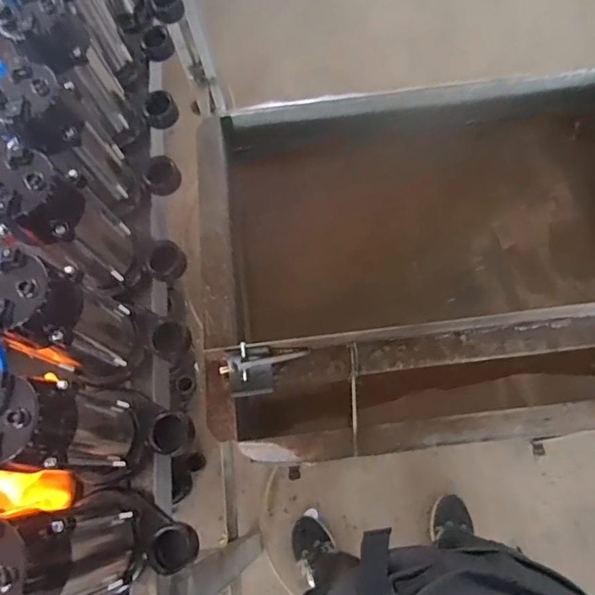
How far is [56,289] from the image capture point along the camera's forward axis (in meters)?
0.506

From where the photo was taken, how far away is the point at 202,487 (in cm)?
136.8

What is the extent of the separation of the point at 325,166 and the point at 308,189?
0.166 ft

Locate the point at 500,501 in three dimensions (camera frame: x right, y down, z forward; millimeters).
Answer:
(564, 566, 1328)

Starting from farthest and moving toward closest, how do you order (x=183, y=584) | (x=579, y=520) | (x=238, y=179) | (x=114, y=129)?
1. (x=579, y=520)
2. (x=238, y=179)
3. (x=114, y=129)
4. (x=183, y=584)

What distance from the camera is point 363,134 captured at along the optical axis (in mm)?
888

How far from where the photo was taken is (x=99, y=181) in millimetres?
713

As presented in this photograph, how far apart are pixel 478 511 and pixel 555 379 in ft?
2.266

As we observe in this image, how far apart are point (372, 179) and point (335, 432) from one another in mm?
487

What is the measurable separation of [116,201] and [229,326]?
0.250 m

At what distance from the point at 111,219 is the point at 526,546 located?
131.6 centimetres

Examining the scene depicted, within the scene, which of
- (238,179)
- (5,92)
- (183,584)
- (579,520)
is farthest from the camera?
(579,520)

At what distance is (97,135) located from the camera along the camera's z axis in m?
0.688

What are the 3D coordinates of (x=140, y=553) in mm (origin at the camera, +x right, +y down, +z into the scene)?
(-189, 311, 592)

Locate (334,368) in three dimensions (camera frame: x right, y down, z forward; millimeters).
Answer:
(53, 99, 678)

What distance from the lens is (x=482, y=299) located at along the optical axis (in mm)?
932

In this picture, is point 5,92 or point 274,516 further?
point 274,516

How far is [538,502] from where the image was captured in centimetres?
128.1

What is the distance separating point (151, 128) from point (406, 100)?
436mm

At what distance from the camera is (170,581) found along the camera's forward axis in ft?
2.086

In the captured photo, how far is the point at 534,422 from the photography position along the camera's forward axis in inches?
24.75

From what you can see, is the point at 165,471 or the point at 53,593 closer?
the point at 53,593

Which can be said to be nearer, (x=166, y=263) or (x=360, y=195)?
(x=166, y=263)
